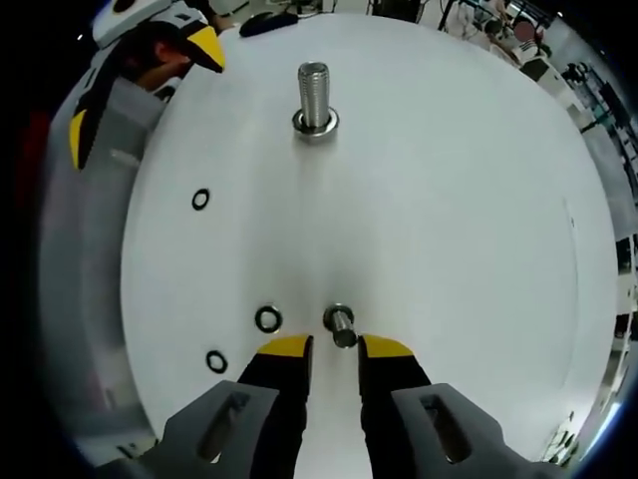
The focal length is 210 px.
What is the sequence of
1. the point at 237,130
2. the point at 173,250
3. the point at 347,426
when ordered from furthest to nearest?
1. the point at 237,130
2. the point at 173,250
3. the point at 347,426

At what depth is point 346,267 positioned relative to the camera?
13.9cm

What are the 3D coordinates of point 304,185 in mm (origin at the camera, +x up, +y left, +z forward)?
(44, 16, 151)

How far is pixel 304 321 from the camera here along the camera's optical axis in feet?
0.435

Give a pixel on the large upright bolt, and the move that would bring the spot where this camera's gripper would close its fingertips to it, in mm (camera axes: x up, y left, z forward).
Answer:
[314,92], offset (158, 11, -17)

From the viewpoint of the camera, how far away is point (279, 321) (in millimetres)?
132

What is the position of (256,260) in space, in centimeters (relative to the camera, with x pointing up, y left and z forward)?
(-1.1, 4.8, 14.0)

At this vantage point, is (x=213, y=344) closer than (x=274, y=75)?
Yes

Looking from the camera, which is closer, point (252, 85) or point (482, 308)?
point (482, 308)

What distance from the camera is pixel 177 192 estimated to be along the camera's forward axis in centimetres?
15.2

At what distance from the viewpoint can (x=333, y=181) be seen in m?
0.151

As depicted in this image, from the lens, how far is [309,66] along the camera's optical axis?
0.096 meters

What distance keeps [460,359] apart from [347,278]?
115 millimetres

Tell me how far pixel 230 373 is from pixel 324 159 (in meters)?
0.178

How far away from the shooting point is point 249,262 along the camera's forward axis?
0.459ft

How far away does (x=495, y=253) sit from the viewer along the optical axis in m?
0.140

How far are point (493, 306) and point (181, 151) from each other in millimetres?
323

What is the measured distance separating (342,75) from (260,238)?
19.6 cm

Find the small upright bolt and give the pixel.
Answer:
(341, 325)
